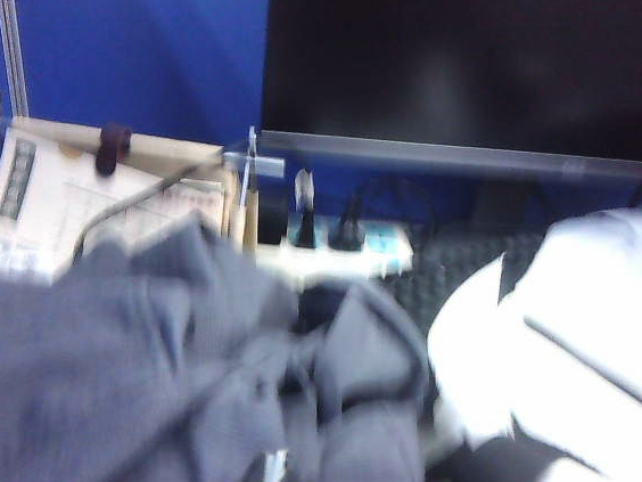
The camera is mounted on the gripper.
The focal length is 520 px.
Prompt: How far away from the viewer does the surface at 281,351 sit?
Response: 25.5 centimeters

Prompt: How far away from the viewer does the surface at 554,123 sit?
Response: 49.4 centimeters

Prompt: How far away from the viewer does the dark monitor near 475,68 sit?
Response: 46.0 centimeters

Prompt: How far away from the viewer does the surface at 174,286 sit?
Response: 22.1 centimeters

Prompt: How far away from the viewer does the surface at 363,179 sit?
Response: 61.2 centimeters

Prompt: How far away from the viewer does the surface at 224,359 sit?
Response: 23.3 centimeters

